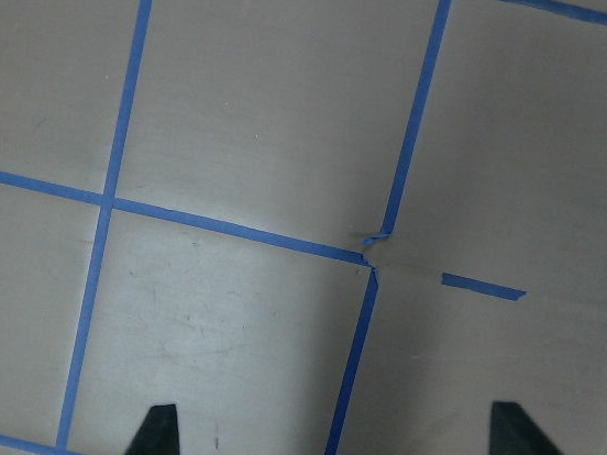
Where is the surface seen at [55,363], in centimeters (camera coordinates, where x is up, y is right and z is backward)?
(-12.3, -22.5, -46.0)

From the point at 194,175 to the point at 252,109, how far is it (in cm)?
7.6

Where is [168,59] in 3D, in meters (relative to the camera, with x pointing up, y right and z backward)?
(0.142, -0.114, -0.427)

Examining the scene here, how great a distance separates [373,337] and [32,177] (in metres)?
0.330

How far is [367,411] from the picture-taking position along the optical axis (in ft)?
1.507

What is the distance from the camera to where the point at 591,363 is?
450 mm

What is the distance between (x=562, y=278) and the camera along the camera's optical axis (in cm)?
44.2

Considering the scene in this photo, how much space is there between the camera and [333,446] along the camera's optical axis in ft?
1.521

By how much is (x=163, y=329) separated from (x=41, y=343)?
112 millimetres

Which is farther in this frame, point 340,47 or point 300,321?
point 300,321

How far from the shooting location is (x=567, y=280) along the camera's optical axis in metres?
0.442

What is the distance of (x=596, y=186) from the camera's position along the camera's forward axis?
1.420 ft

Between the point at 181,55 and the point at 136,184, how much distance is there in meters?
0.116

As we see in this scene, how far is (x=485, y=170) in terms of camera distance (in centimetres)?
43.3

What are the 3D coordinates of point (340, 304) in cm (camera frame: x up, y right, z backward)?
(-6.8, 3.2, -44.9)

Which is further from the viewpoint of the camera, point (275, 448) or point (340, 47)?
point (275, 448)

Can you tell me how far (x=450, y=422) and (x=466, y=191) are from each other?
0.207m

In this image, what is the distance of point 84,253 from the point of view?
44.7 cm

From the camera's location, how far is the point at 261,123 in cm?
43.2

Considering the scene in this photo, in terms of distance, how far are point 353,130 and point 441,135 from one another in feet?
0.244
